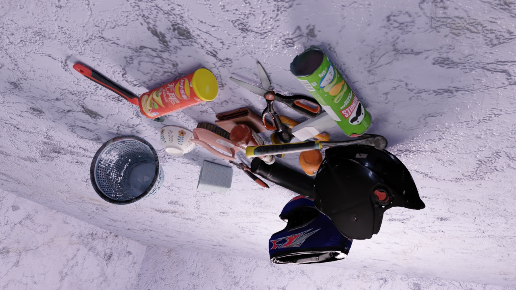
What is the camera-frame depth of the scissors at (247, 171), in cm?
116.7
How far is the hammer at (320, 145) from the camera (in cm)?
88.5
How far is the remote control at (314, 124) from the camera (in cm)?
89.4
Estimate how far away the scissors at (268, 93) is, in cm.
84.1
